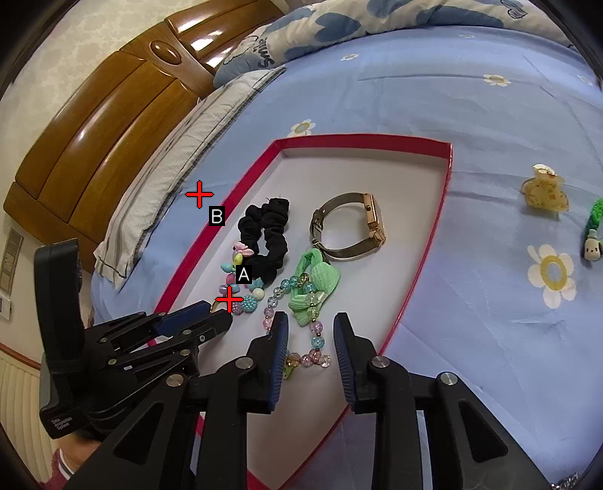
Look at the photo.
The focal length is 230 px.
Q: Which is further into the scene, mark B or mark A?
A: mark B
